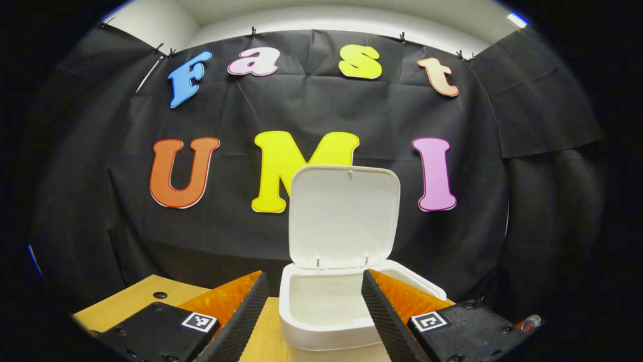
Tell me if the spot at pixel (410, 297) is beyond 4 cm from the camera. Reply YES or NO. YES
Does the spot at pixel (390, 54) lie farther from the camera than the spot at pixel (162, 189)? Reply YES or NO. YES
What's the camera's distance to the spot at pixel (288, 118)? Around 61.0 cm
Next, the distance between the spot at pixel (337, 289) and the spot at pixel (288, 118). Around 55.8 cm
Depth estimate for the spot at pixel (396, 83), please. Around 64.8 cm
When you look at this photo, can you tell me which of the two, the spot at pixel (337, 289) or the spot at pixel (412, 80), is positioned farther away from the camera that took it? The spot at pixel (412, 80)
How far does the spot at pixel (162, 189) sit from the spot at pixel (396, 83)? Around 97.0 cm
